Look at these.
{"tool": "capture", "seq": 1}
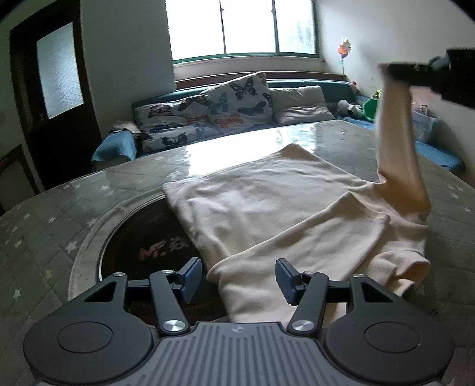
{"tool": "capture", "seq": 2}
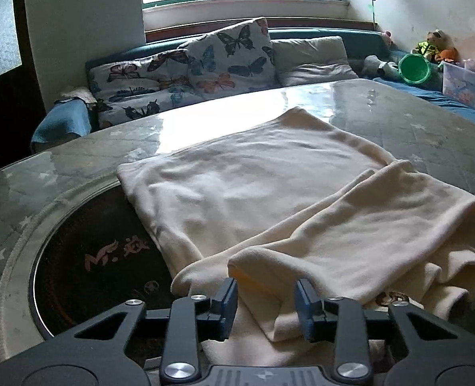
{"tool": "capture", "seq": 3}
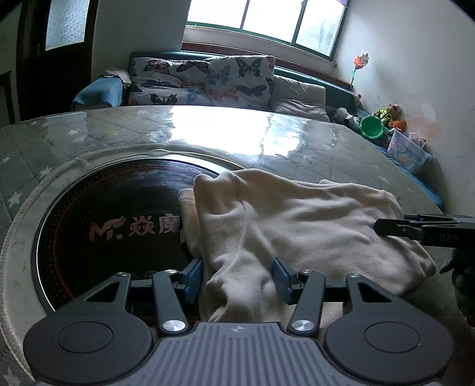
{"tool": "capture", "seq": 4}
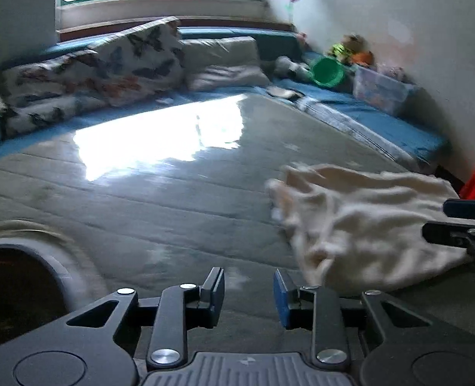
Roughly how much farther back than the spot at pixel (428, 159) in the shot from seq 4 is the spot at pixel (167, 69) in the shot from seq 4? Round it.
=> 0.3 meters
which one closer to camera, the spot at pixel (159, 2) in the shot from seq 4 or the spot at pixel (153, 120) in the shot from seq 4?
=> The spot at pixel (153, 120) in the shot from seq 4
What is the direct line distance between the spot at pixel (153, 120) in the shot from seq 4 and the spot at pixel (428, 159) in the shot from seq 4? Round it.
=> 1.4 meters
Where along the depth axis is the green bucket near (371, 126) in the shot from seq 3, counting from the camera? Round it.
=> 1.8 meters
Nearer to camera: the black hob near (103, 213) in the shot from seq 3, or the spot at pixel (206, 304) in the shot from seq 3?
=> The spot at pixel (206, 304) in the shot from seq 3
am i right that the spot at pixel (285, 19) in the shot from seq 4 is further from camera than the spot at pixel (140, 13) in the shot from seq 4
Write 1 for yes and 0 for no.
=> 1
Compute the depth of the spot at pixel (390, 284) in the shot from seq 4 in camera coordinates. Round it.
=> 0.2 meters
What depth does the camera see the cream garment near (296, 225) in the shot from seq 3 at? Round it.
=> 0.2 meters
